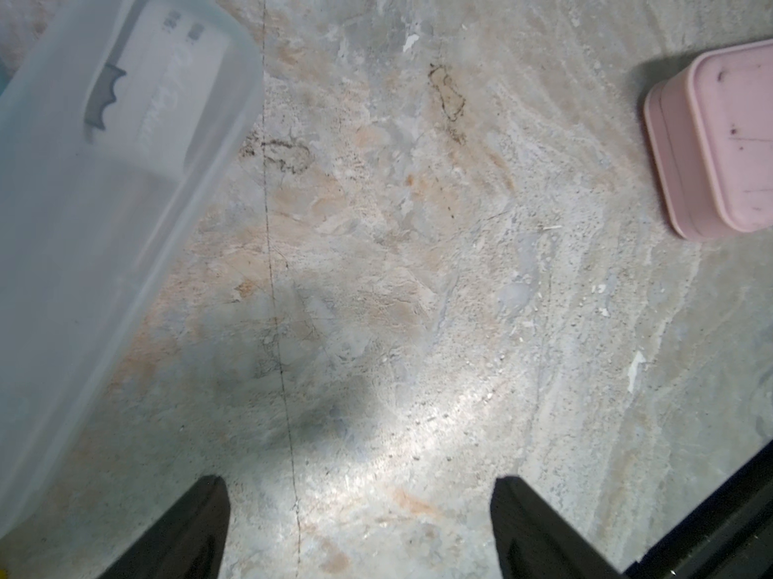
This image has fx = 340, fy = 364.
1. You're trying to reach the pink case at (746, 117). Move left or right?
Right.
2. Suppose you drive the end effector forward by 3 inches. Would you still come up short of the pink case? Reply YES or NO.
YES.
